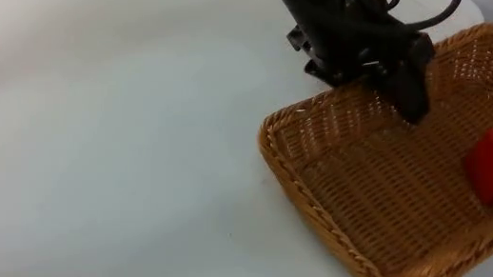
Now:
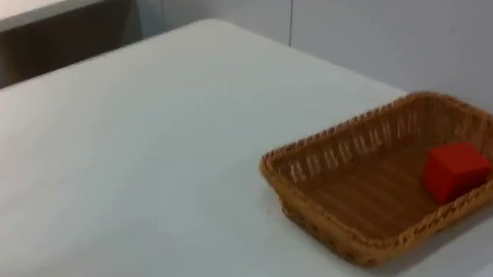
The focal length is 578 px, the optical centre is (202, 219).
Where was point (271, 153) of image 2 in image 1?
[277, 116]
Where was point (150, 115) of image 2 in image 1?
[129, 1]
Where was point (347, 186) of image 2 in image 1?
[370, 155]
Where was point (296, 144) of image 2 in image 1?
[312, 101]
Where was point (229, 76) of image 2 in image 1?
out of view
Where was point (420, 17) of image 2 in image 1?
out of view
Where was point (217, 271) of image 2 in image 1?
[190, 273]
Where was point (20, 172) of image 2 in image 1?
out of view
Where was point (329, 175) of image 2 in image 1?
[349, 139]
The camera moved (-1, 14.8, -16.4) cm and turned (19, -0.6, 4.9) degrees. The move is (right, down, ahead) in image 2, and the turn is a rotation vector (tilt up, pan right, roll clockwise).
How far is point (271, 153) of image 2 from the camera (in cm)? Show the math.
Match in image 1: (277, 116)
Lens distortion: small
Corrected for the turn = (277, 116) rotated by (-19, 0.6, -4.9) degrees = (282, 303)
Shift in y = 303 - 153 = 150 px
Pixels from centre = 303 - 219 = 84 px
Depth = (focal length * move down - pixels from centre * move ahead) / shift = (578 * 14.8 - 84 * (-16.4)) / 150 = (8554.4 - (-1377.6)) / 150 = 9932 / 150 = 66.2 cm
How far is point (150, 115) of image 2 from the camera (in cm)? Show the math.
Match in image 1: (129, 1)
Lens distortion: small
Corrected for the turn = (129, 1) rotated by (-19, 0.6, -4.9) degrees = (130, 208)
Shift in y = 208 - 115 = 93 px
Pixels from centre = 208 - 219 = -11 px
Depth = (focal length * move down - pixels from centre * move ahead) / shift = (578 * 14.8 - (-11) * (-16.4)) / 93 = (8554.4 - 180.4) / 93 = 8374 / 93 = 90.0 cm
